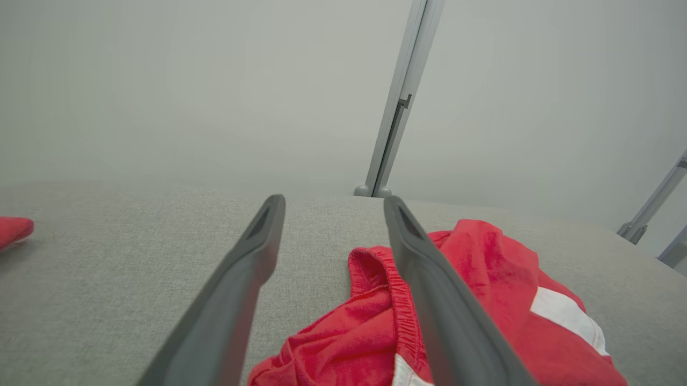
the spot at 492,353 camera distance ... 53 millimetres
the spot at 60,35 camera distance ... 488 millimetres
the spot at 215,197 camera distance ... 364 millimetres
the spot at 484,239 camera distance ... 272 millimetres
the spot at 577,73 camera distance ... 673 millimetres
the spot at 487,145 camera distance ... 742 millimetres
